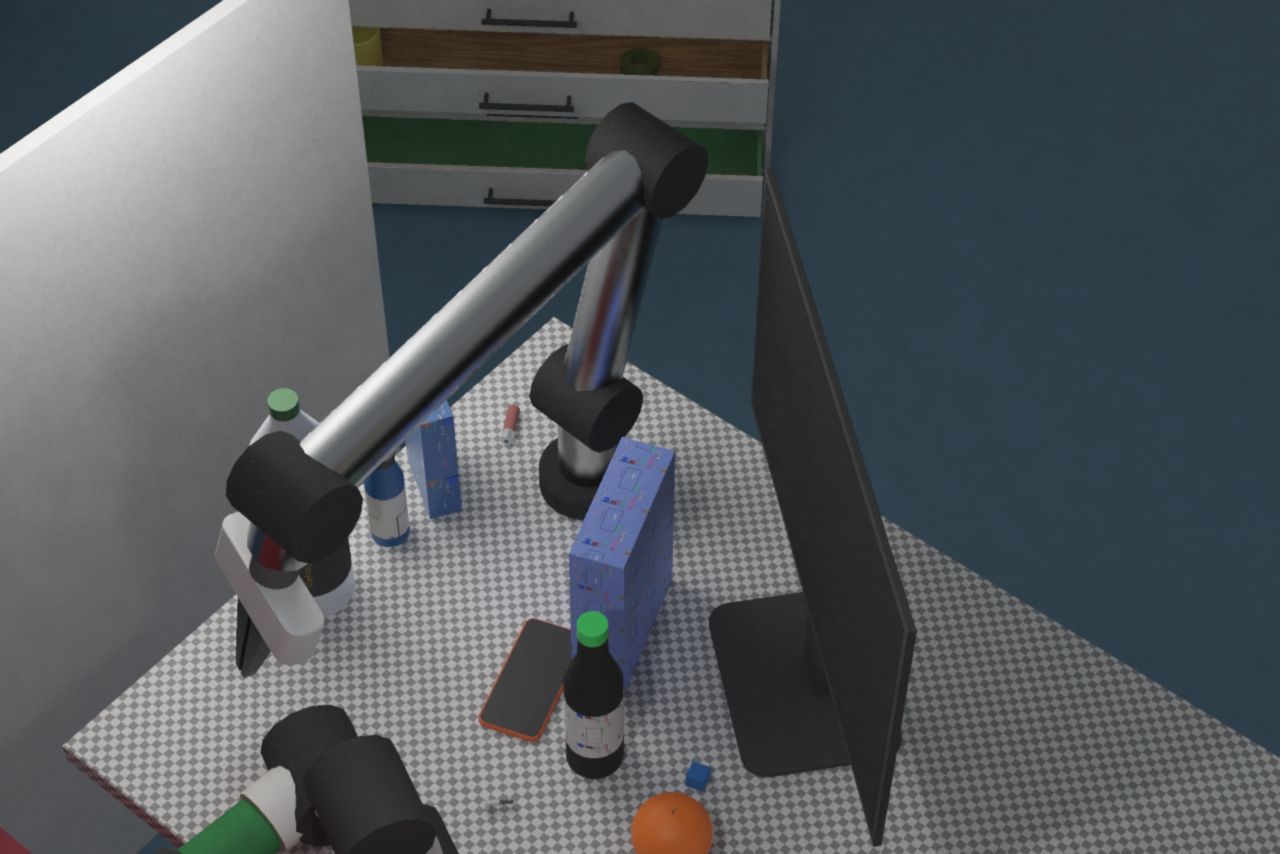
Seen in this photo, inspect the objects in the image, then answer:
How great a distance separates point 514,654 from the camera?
2467mm

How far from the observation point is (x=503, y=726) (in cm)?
240.8

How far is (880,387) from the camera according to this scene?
3855 millimetres

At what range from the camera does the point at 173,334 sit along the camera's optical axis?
2.74 meters

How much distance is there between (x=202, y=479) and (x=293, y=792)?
921 mm

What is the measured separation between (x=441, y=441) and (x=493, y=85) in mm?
1536

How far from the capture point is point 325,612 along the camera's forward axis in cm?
250.1

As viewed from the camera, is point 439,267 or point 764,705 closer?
point 764,705

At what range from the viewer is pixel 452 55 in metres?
4.06

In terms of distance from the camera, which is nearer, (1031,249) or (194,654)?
(194,654)

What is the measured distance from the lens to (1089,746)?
2.41 m

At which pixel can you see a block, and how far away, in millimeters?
[698,776], 2356 millimeters

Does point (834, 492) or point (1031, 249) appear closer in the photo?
point (834, 492)

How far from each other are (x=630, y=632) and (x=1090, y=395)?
1663 mm

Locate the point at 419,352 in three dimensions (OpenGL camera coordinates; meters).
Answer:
(-0.205, 0.069, -2.154)

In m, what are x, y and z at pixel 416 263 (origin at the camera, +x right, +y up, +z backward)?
(-0.389, 0.285, -4.036)

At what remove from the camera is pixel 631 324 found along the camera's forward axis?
2433 mm

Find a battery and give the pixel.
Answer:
(510,424)

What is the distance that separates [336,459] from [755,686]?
1.912ft
